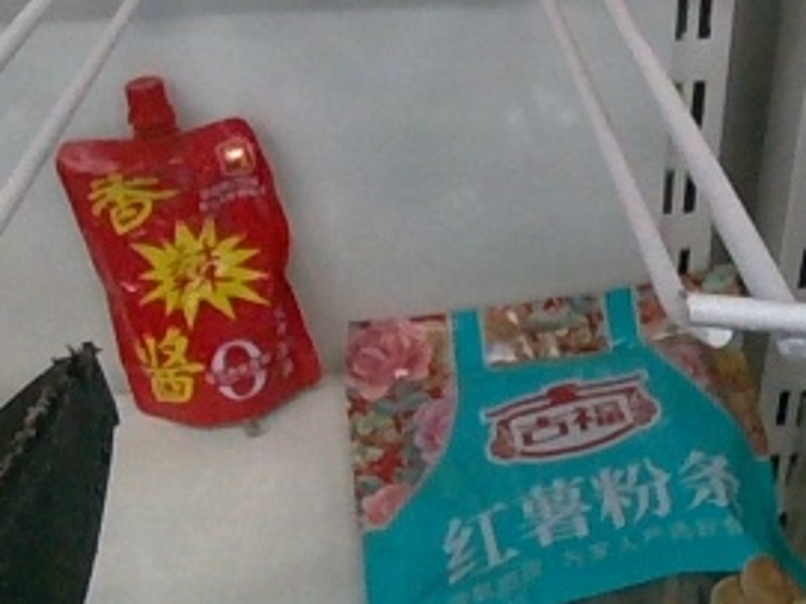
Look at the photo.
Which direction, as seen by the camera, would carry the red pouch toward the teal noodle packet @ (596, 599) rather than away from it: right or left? right
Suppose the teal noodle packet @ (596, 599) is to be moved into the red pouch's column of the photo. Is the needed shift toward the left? yes
